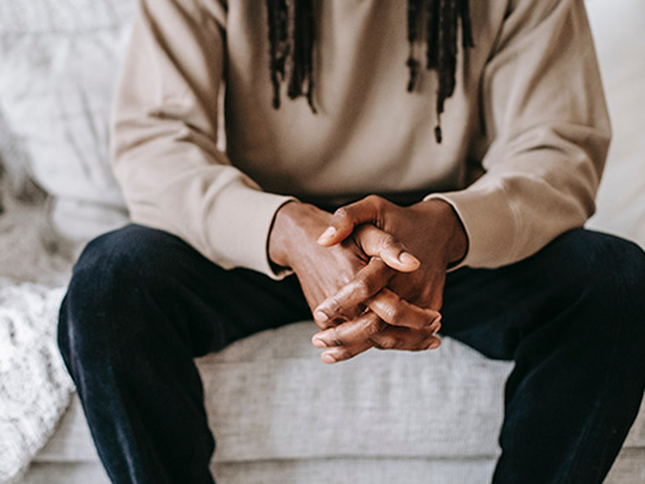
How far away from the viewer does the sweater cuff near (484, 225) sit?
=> 110.4cm.
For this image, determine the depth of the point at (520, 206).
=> Maybe 113.0cm.
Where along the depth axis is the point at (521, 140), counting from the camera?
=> The depth is 122.9cm.
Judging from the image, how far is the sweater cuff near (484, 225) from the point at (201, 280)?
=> My estimate is 31.1cm.
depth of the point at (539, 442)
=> Around 109.9cm.
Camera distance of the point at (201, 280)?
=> Approximately 116.1cm.
